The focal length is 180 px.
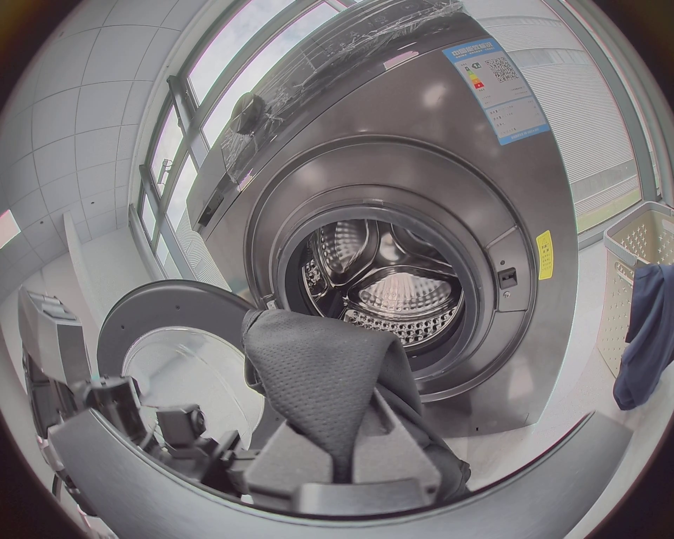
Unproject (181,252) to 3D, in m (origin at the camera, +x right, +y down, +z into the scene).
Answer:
(-2.192, -0.237, 2.076)

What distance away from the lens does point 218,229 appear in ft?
1.026

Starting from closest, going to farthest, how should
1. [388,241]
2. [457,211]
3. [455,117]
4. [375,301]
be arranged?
[455,117]
[457,211]
[388,241]
[375,301]

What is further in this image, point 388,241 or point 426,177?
point 388,241

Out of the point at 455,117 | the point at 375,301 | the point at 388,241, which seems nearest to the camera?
the point at 455,117

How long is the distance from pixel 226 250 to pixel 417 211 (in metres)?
0.339

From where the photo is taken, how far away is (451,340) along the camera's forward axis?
0.253 metres

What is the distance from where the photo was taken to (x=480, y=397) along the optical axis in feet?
0.758

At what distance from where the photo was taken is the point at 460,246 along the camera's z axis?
0.169m

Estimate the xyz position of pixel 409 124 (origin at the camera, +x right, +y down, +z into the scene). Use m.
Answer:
(0.067, -0.136, 0.136)

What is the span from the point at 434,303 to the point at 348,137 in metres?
0.516

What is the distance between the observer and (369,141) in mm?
161

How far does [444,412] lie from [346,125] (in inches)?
19.97

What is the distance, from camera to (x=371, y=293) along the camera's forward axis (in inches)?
23.55

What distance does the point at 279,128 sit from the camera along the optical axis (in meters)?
0.180

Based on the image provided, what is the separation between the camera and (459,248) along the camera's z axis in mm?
170

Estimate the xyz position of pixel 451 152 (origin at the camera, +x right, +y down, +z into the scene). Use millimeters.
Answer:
(105, -108, 133)

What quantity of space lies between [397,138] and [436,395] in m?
0.406

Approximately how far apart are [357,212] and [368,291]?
433 mm

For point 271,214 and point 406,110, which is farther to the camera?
point 271,214

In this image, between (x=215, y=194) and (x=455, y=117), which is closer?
(x=455, y=117)

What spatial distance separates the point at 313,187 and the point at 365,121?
9.8cm

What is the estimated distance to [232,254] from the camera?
32.7 centimetres
